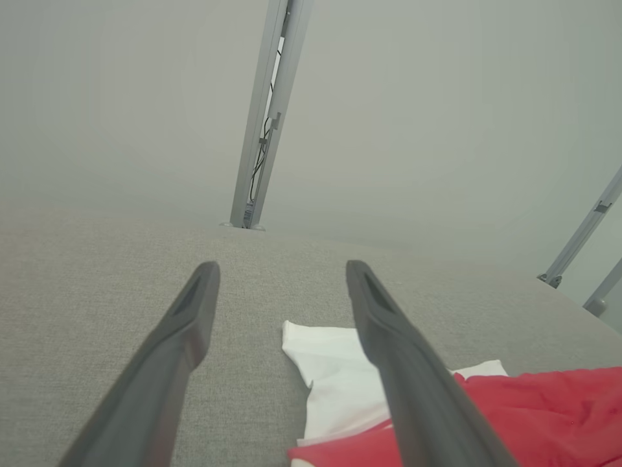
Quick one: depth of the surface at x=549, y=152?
Somewhere near 85.9 centimetres.
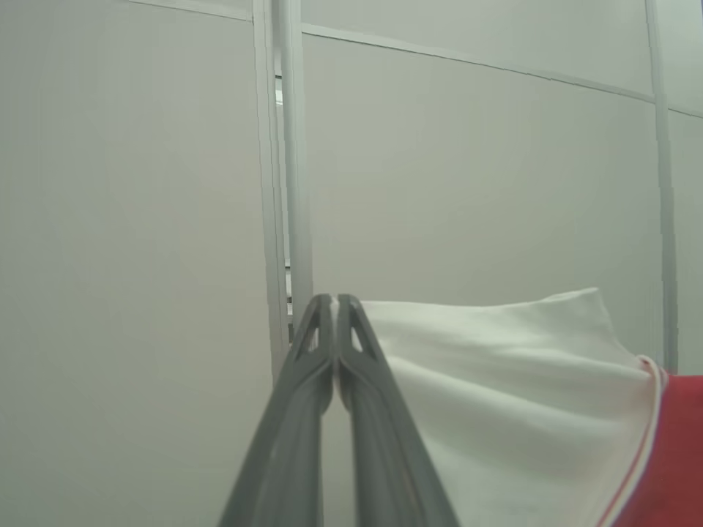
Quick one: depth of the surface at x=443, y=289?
Somewhere near 70.9 centimetres.
